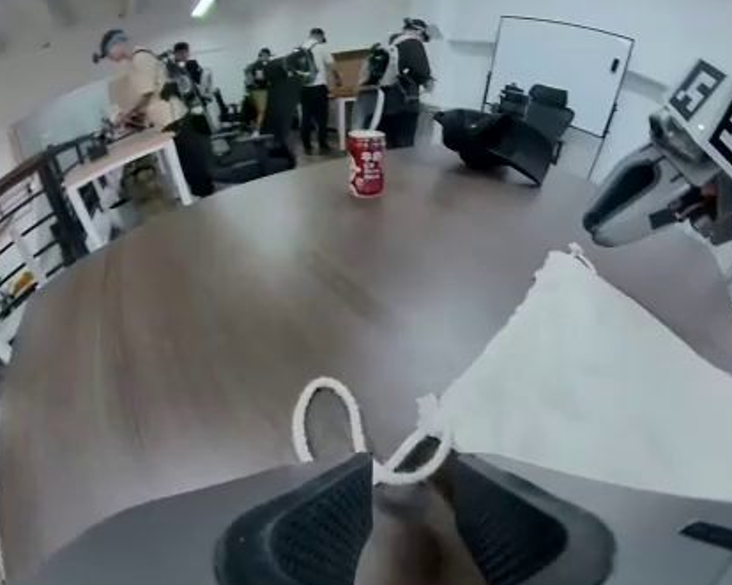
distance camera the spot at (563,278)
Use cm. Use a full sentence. From where the picture was taken, the spot at (563,278) is about 20.0 centimetres away.
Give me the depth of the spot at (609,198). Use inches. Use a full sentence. Measured from the camera, the spot at (609,198) is 7.7 inches away.
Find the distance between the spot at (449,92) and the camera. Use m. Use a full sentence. The estimated depth of the spot at (449,92) from the camera is 2.652 metres.
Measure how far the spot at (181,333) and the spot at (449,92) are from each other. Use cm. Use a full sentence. The real-world distance between the spot at (181,333) and the spot at (449,92) is approximately 356.4 centimetres.
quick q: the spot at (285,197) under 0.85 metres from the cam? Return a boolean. True
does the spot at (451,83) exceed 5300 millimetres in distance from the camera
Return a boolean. False
